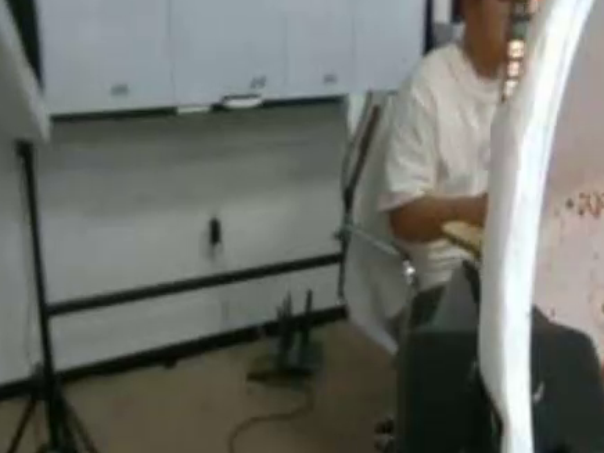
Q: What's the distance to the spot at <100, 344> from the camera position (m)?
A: 2.918 meters, roughly.
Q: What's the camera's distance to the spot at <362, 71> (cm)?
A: Its depth is about 310.5 centimeters.
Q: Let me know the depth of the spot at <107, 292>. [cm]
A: About 291.1 centimeters from the camera.
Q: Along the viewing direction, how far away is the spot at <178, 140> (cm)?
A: 290.6 centimeters, roughly.
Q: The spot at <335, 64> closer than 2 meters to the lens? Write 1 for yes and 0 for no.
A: 0
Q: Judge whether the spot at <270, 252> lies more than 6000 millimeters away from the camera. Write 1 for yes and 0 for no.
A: 0
